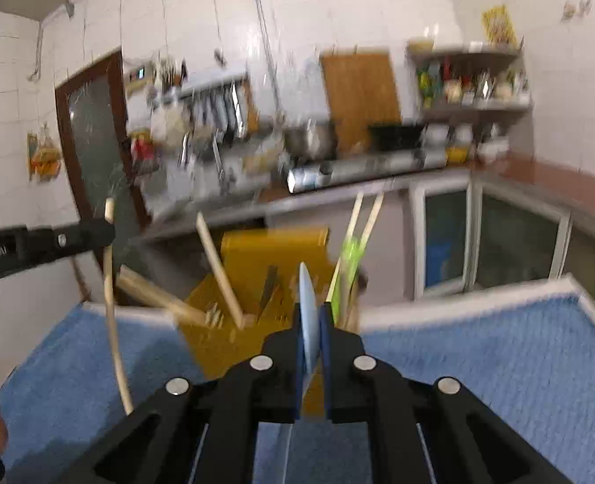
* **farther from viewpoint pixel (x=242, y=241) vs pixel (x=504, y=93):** pixel (x=504, y=93)
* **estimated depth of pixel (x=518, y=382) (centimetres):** 18.5
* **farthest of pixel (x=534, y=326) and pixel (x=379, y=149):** pixel (x=379, y=149)
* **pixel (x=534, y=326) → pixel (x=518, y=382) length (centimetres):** 9.4
